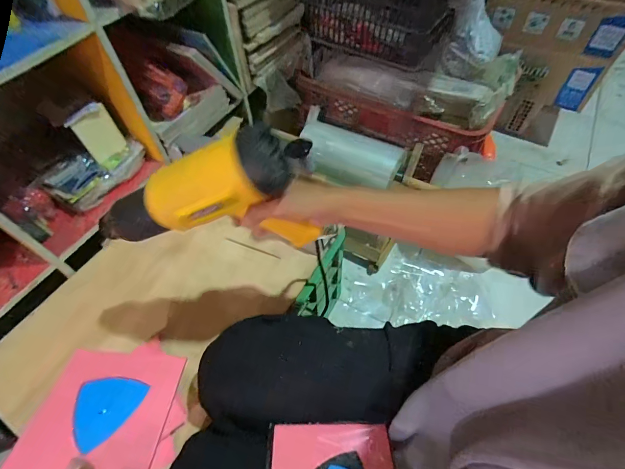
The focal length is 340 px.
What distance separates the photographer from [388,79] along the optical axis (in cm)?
99.1

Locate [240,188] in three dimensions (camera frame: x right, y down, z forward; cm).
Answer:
(-6.7, -4.3, 31.2)

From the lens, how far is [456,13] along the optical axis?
2.979ft

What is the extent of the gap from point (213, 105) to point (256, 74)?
16.8 centimetres

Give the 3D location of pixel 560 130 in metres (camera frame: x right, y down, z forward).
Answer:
(0.948, -0.398, 1.278)

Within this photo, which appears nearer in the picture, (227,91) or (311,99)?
(227,91)

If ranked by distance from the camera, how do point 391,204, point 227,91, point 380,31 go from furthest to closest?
1. point 380,31
2. point 227,91
3. point 391,204

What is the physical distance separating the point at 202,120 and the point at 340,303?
594mm

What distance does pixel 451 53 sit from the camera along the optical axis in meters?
0.954

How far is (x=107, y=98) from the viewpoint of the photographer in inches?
25.52

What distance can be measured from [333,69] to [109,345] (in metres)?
0.958

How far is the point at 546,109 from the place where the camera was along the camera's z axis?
1.250m

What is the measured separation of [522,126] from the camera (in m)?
1.310

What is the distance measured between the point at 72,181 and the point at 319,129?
60.3 centimetres

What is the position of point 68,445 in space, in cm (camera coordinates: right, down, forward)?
(-25.6, 22.2, 35.2)

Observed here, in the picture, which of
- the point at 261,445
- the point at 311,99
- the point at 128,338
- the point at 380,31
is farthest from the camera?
the point at 311,99

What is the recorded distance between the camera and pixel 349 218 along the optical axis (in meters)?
0.383

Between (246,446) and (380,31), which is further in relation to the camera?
(380,31)

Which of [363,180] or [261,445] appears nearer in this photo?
[261,445]

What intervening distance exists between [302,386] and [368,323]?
0.487 metres

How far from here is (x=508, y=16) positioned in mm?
1051

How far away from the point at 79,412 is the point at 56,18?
0.580 meters

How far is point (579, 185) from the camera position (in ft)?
0.915
